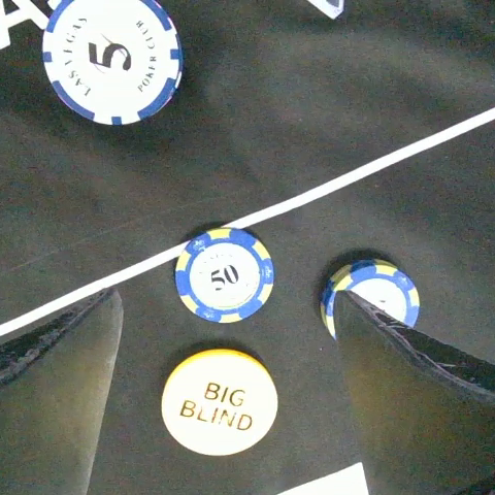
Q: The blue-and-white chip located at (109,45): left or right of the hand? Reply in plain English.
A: Left, no doubt.
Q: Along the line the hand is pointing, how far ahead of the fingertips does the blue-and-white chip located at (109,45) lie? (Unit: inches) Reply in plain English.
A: Approximately 1.9 in.
